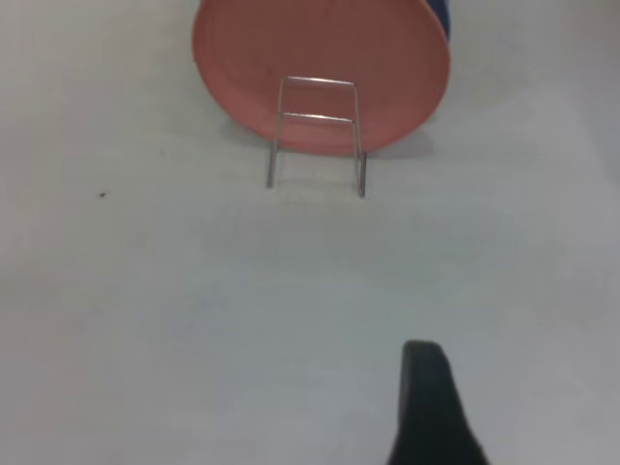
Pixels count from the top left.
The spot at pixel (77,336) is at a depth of 0.472 meters.
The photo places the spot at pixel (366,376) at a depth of 0.456 meters.
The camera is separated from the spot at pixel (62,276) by 0.495 meters.
